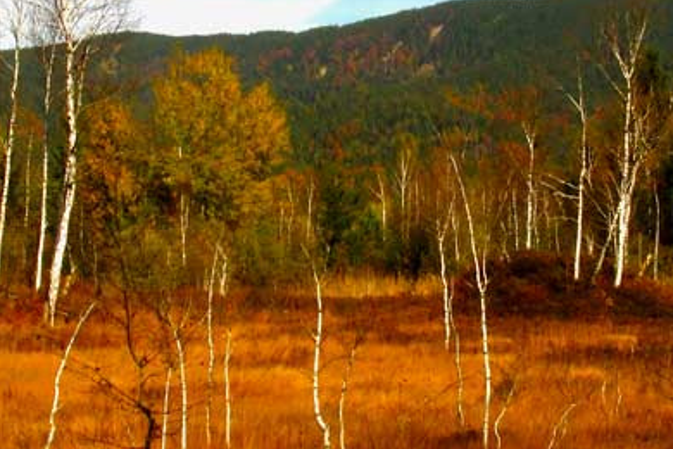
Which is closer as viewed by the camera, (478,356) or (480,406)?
(480,406)

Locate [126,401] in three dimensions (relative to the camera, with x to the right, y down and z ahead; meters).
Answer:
(-2.49, 2.13, 10.79)

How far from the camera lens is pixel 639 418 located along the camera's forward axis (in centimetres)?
963

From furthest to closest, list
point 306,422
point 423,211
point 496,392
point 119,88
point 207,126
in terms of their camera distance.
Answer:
1. point 423,211
2. point 207,126
3. point 119,88
4. point 496,392
5. point 306,422

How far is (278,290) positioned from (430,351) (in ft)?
50.3

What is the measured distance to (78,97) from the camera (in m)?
22.9

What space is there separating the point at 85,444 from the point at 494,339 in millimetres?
11294

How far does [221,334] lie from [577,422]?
38.8 feet

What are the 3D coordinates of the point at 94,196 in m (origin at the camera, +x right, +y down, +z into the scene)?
(-11.82, -1.40, 44.39)

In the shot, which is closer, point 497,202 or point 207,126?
point 207,126

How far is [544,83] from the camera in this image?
3015 centimetres

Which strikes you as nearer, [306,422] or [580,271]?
[306,422]

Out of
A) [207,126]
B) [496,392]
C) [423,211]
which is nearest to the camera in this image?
[496,392]

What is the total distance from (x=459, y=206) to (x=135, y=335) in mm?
32176

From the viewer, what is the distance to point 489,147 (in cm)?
7658

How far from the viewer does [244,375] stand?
46.8 feet

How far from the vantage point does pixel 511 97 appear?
27850 mm

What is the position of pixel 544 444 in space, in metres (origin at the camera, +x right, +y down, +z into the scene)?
(2.01, 2.12, 8.20)

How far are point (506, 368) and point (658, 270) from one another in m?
22.8

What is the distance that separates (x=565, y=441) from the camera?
8.40m

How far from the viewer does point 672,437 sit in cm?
843

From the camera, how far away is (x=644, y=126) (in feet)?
94.6

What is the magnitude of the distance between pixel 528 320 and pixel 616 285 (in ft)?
11.9
